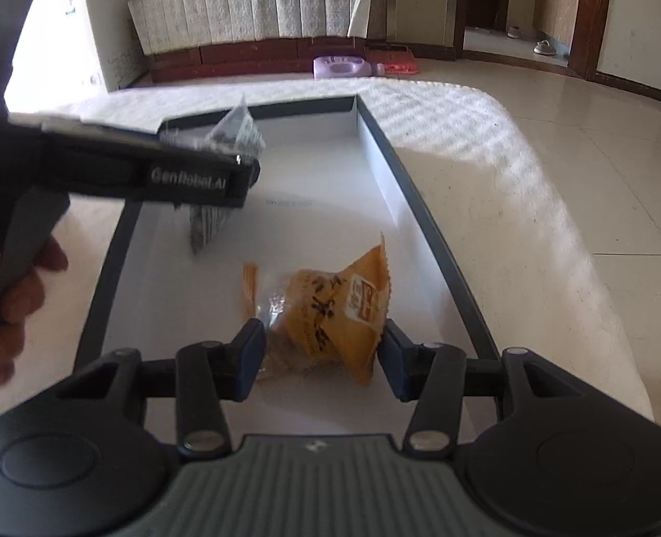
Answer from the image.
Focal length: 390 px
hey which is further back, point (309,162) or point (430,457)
point (309,162)
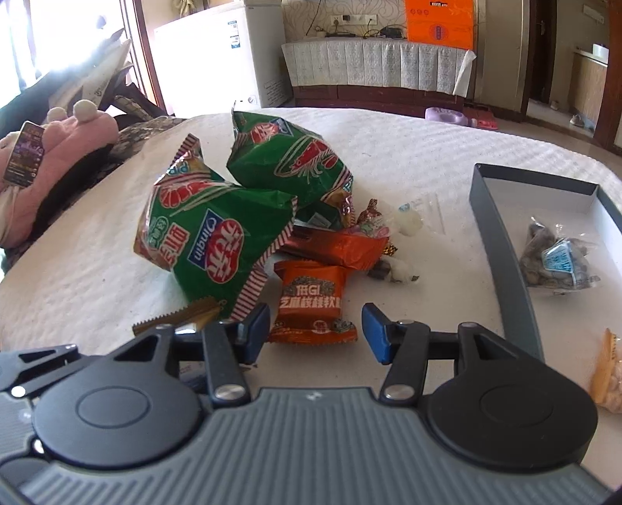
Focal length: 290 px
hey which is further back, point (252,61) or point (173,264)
point (252,61)
